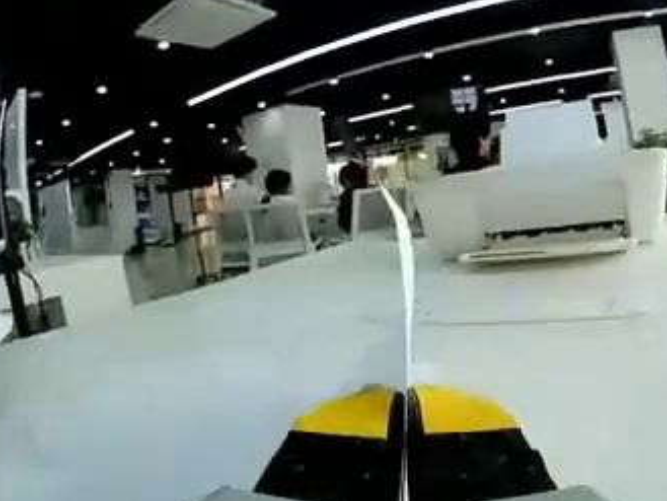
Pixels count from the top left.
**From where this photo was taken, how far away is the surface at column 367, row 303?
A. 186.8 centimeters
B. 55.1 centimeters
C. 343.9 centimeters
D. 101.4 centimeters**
B. 55.1 centimeters

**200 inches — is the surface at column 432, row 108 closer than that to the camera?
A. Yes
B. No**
A. Yes

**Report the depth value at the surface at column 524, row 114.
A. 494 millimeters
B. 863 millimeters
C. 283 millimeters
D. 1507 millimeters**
B. 863 millimeters

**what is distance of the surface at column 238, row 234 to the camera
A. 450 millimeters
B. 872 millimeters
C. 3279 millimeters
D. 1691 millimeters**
C. 3279 millimeters

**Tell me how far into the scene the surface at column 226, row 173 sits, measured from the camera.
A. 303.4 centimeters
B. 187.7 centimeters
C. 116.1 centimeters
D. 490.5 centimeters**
D. 490.5 centimeters

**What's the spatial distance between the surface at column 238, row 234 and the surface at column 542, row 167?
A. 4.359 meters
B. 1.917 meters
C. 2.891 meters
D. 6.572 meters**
C. 2.891 meters

